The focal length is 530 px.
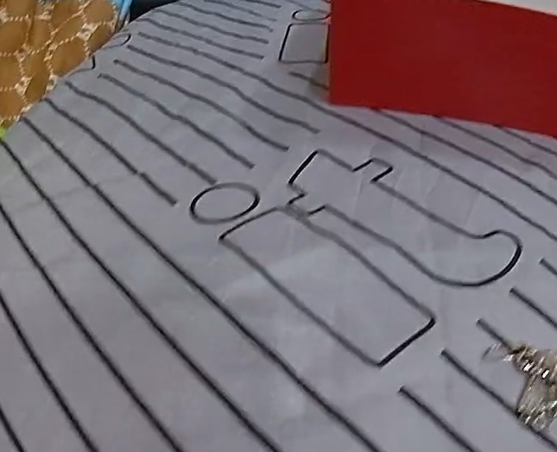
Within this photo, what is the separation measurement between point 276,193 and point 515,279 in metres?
0.094

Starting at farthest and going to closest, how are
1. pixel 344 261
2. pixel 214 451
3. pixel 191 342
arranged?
pixel 344 261, pixel 191 342, pixel 214 451

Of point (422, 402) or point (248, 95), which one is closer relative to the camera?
point (422, 402)

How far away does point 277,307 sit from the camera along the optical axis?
16.3 centimetres

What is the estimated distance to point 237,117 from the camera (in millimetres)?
256

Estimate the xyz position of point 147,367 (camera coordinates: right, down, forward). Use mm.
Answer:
(-39, 40, 149)

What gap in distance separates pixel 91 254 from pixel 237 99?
12.0 centimetres

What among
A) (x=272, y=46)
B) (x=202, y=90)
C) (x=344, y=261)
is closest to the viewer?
(x=344, y=261)

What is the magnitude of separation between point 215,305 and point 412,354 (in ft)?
0.205

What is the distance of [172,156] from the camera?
232 millimetres

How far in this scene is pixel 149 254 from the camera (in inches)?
7.28

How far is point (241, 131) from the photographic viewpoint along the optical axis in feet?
0.803

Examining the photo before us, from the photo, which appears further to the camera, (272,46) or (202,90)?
(272,46)

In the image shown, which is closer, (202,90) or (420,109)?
(420,109)

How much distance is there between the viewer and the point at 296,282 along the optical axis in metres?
0.170

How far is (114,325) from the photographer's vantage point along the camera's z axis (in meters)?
0.162

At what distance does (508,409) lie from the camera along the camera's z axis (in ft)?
0.426

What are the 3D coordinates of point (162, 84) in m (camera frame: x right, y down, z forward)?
(-0.066, -0.082, 0.293)

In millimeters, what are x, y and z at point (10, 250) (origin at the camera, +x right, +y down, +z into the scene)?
(-107, 4, 195)

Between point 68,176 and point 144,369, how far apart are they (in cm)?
11.8

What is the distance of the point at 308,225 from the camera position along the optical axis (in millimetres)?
190

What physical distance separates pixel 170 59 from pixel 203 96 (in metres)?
0.068

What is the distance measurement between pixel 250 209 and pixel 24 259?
9.0 cm
